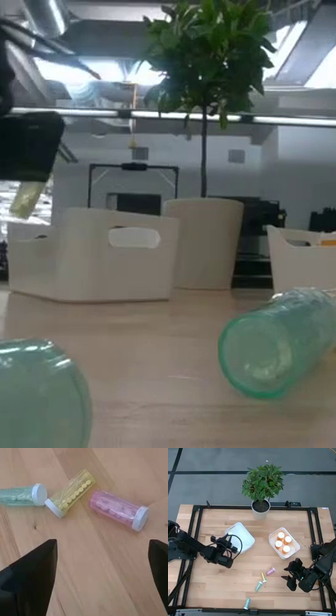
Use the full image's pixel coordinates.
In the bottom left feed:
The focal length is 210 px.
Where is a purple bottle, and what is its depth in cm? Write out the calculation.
Pixel: (116, 510)
Edges: (90, 500), (145, 520)
Size in pixels = √((145 - 90)² + (520 - 500)²) = 59 px
Physical size ≈ 6.4 cm
Distance from the camera = focal length × physical size / size in pixels = 210 × 6.4 / 59 = 22.8 cm
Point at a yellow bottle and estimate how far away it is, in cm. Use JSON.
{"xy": [70, 491], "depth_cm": 25.2}
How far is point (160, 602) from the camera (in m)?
0.196
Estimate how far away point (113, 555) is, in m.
0.223
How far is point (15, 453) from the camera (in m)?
0.316
